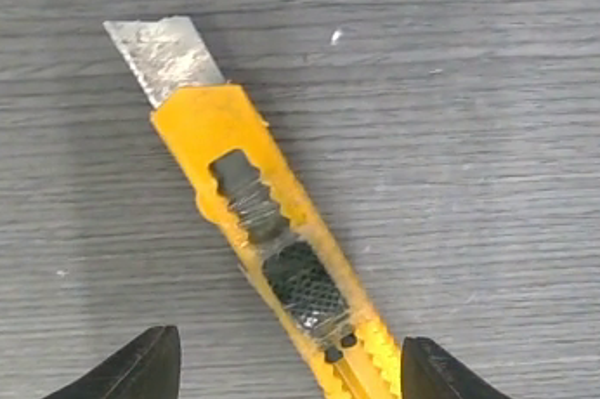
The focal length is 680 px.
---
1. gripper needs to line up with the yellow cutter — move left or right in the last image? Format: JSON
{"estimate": "left"}
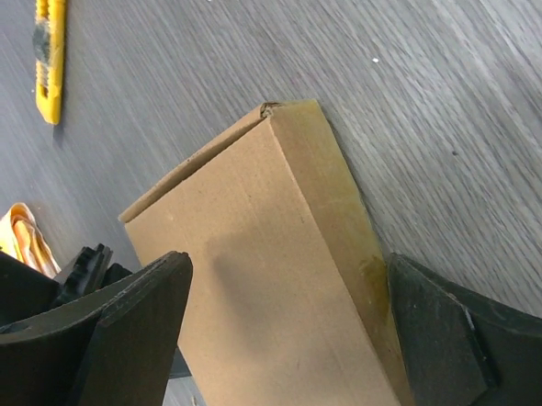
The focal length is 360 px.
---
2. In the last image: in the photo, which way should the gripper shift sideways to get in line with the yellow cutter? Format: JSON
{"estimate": "left"}
